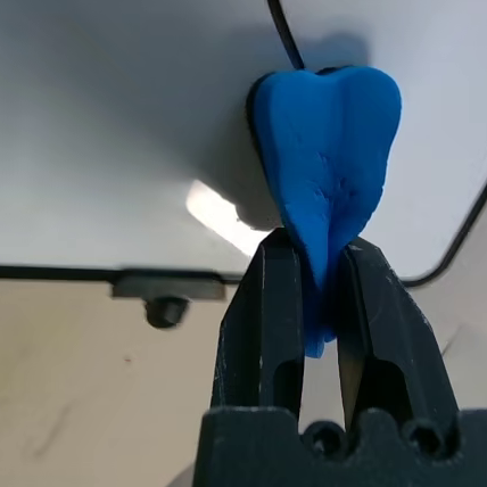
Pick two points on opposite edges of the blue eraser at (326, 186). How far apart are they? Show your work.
True size ~ 6.4 cm
Opposite edges: (326, 74), (326, 340)
Size in pixels = 340 - 74 = 266 px
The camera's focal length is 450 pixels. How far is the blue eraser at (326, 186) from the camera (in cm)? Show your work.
Distance from the camera = focal length * true size / size in pixels = 450 * 6.4 / 266 = 10.8 cm
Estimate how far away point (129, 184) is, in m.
0.12
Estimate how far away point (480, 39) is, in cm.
12.2
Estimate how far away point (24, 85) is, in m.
0.10
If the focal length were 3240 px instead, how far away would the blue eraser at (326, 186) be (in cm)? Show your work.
Distance from the camera = focal length * true size / size in pixels = 3240 * 6.4 / 266 = 78.0 cm
